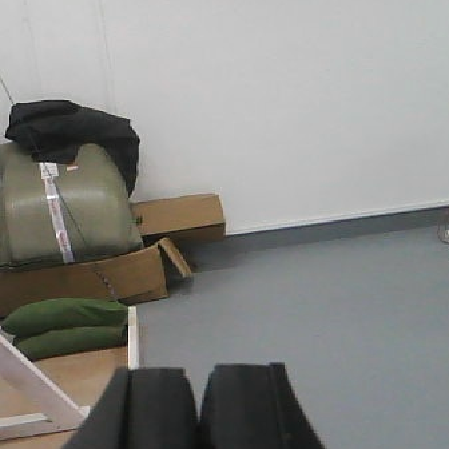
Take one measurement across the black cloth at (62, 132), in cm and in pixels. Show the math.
Actual span ≈ 59.8 cm
Endpoints: (9, 113), (136, 159)
Span in the image = √((136 − 9)² + (159 − 113)²) = 135 px
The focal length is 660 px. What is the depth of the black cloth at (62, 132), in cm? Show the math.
Distance = focal length × actual span / span in the image = 660 × 59.8 / 135 = 292.4 cm
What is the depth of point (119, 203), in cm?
284.9
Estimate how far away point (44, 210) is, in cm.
274.8
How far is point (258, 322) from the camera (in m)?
2.523
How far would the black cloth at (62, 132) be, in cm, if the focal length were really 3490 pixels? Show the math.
Distance = focal length × actual span / span in the image = 3490 × 59.8 / 135 = 1545.9 cm
